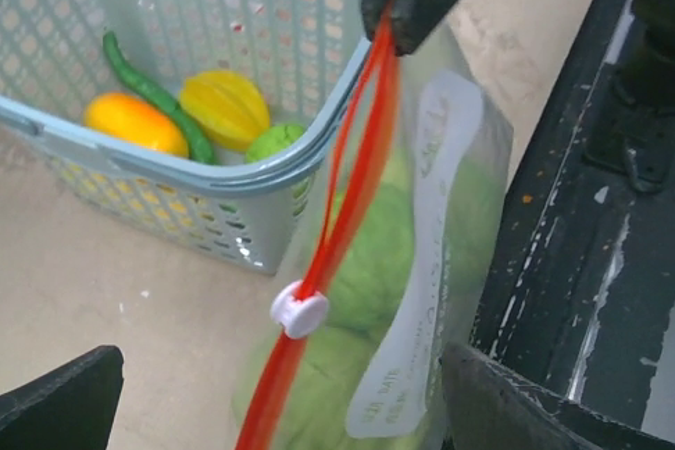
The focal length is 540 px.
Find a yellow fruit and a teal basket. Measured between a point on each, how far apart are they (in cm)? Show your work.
Yellow fruit: pixel (221, 99), depth ≈ 46.6 cm
Teal basket: pixel (193, 2), depth ≈ 44.0 cm
Difference in the image plane ≈ 7.5 cm
Depth difference = 46.6 − 44.0 = 2.6 cm
Total distance = √(difference in the image plane² + depth difference²) = √(7.5² + 2.6²) = 7.9 cm
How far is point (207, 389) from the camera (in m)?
0.409
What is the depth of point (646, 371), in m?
0.387
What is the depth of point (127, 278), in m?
0.455
